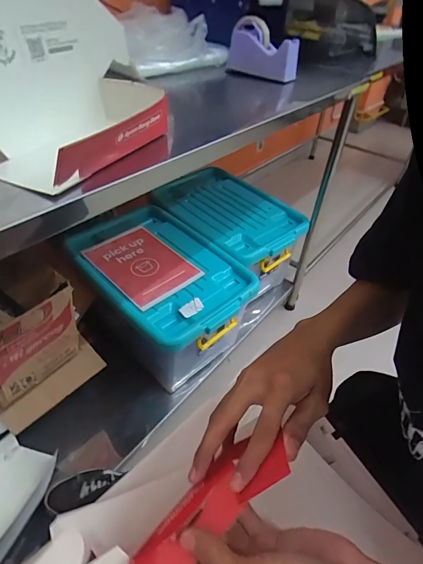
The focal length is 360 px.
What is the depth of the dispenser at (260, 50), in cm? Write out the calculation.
Edge pixels: (230, 40), (298, 57)
Actual span ≈ 15.5 cm
Apparent span = √((298 − 230)² + (57 − 40)²) = 70 px
Distance from the camera = focal length × actual span / apparent span = 360 × 15.5 / 70 = 79.7 cm
